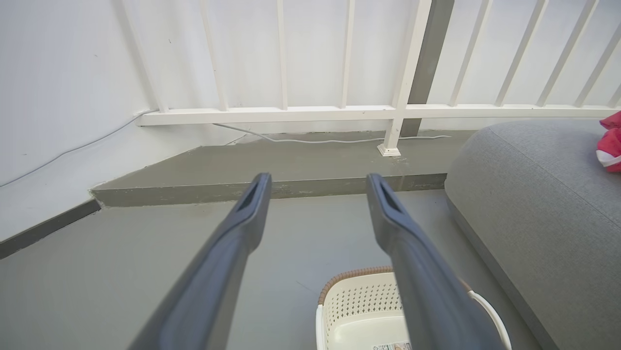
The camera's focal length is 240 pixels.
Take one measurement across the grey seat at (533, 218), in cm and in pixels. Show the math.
True size ≈ 45.0 cm
Edges: (533, 121), (533, 331)
Size in pixels = 331 − 121 = 210 px
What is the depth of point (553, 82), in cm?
79.5
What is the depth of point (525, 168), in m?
0.457
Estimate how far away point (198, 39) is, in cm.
77.0
